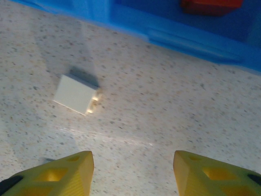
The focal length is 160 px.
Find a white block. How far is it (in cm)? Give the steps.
Location: (76, 94)
Opposite edges: (57, 85), (92, 102)
Size in the image = √((92 - 57)² + (102 - 85)²) = 39 px
True size ≈ 4.0 cm
Distance from the camera = focal length × true size / size in the image = 160 × 4.0 / 39 = 16.4 cm
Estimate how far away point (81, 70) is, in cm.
17.6
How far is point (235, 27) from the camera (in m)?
0.16
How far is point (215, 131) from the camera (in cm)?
18.8
